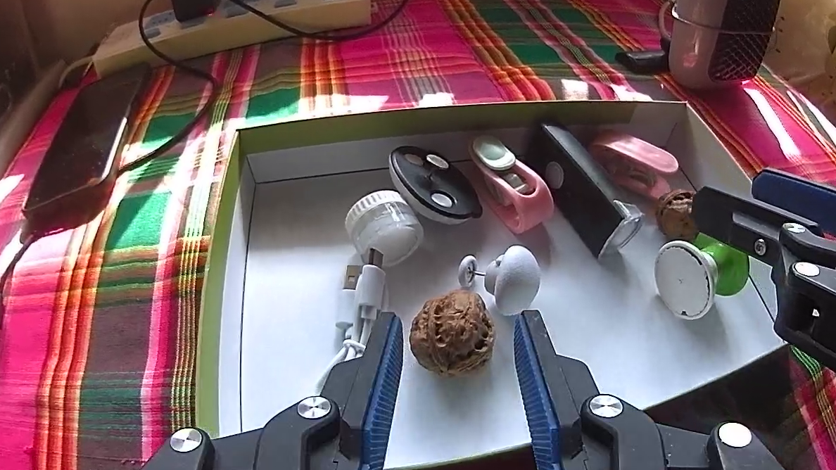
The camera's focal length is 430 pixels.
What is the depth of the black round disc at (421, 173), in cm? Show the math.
Real span ≈ 4.5 cm
Edges: (396, 148), (467, 219)
Apparent span = √((467 − 396)² + (219 − 148)²) = 100 px
Distance from the camera = focal length × real span / apparent span = 430 × 4.5 / 100 = 19.4 cm
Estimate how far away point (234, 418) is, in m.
0.122
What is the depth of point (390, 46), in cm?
31.2
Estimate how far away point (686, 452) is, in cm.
6.5
